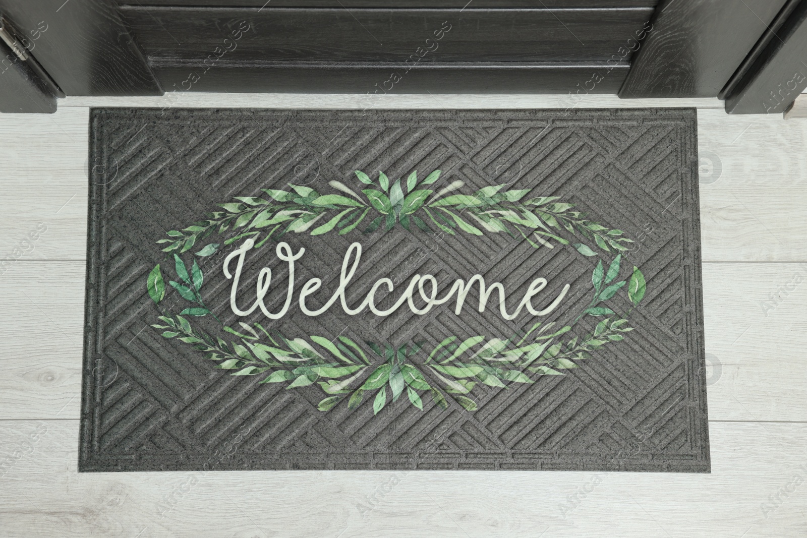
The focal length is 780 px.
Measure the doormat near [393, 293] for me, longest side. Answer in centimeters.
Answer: 75.0
